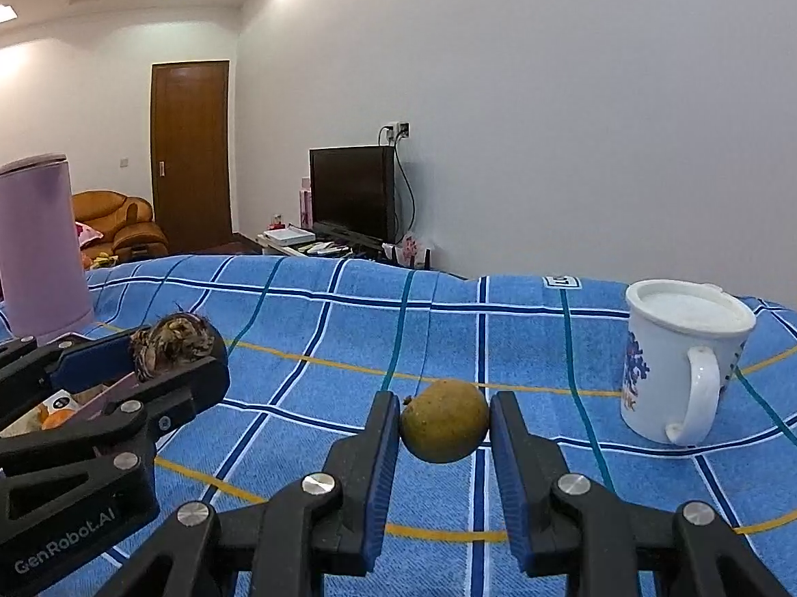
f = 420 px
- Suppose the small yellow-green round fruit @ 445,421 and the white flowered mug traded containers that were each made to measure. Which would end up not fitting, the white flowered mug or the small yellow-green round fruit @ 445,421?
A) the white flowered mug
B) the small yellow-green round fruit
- A
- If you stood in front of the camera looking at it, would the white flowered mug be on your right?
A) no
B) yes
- A
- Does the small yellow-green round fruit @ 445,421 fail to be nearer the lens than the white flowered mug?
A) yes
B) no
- B
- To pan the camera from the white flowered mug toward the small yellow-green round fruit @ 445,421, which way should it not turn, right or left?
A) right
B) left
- A
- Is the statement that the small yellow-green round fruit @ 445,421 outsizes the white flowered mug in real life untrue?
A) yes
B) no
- A
